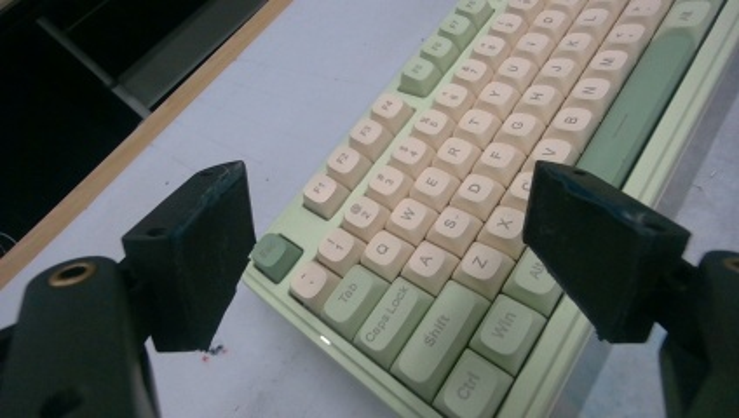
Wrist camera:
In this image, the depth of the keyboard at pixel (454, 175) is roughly 17.0 cm.
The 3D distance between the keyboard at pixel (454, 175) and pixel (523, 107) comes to 4.6 cm.
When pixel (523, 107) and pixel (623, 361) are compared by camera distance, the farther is pixel (523, 107).
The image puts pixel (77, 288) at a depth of 6.5 cm.
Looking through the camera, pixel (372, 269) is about 15.9 cm away.
